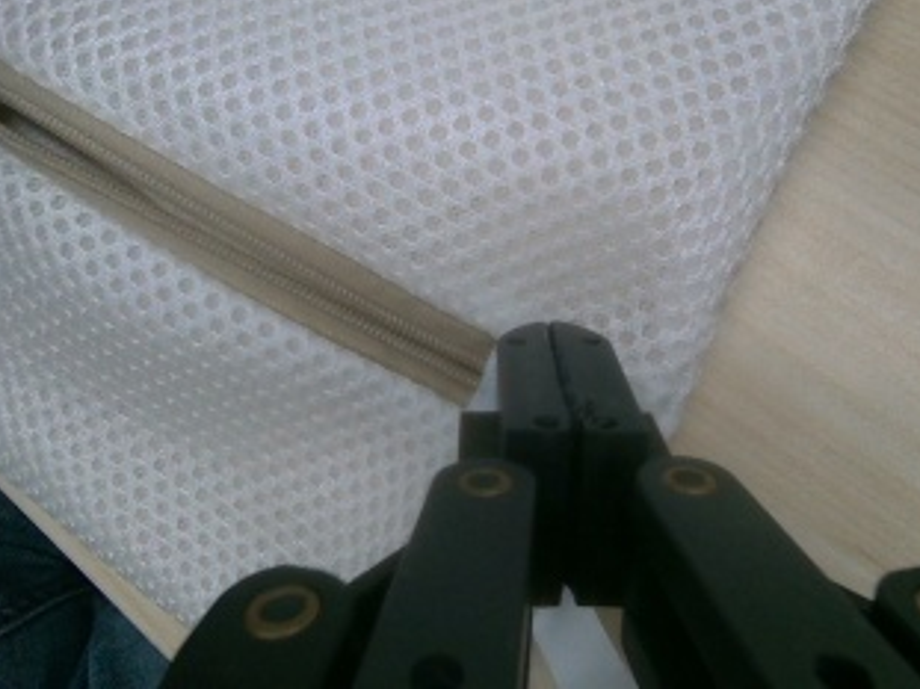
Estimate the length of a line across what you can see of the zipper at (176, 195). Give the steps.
Actual size ≈ 1.4 cm
Edges: (153, 237), (190, 172)
Size in the image = √((190 − 153)² + (237 − 172)²) = 75 px
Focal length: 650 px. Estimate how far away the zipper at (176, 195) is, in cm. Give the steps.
Depth = focal length × actual size ÷ size in the image = 650 × 1.4 ÷ 75 = 12.1 cm
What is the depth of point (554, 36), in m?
0.116
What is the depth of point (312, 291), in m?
0.117
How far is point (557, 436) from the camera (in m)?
0.071
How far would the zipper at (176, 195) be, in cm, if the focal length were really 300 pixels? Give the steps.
Depth = focal length × actual size ÷ size in the image = 300 × 1.4 ÷ 75 = 5.6 cm
